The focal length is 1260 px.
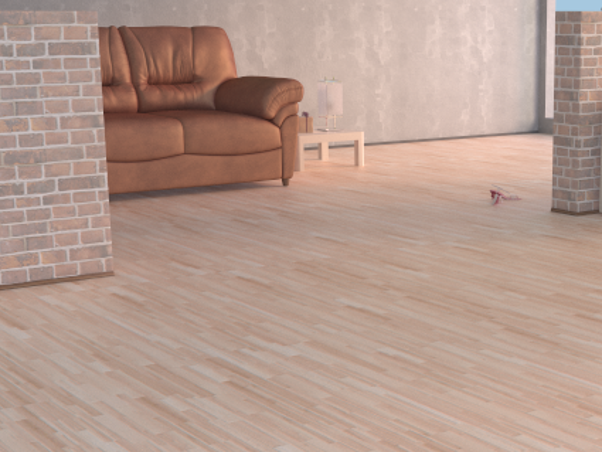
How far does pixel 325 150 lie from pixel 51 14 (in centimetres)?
439

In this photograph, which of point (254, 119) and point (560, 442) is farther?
point (254, 119)

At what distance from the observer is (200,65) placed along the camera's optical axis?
8.23m

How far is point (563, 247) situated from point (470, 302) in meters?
1.21

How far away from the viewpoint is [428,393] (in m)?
3.53

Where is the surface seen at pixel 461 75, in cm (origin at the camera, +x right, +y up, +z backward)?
(135, 126, -1057)

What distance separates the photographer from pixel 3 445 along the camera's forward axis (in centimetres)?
323

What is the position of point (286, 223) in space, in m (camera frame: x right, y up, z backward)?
(-0.07, 0.01, -6.50)

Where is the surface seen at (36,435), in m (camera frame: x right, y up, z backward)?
(-0.67, -0.54, -3.29)

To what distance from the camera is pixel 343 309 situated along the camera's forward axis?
4577mm

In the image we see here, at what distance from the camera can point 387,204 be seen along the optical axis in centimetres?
705

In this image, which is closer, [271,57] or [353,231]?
[353,231]

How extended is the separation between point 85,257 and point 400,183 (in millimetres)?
3112

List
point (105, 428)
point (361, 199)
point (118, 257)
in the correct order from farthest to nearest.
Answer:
1. point (361, 199)
2. point (118, 257)
3. point (105, 428)

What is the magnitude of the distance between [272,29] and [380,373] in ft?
20.4

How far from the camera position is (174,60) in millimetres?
8148

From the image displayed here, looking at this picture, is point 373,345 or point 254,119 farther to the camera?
point 254,119

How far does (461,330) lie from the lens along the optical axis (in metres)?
4.22

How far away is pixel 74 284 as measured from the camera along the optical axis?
5137 mm

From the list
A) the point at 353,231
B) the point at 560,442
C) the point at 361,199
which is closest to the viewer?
the point at 560,442

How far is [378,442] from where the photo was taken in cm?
314

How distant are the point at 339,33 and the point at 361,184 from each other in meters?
2.40

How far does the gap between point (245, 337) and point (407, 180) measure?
398 centimetres
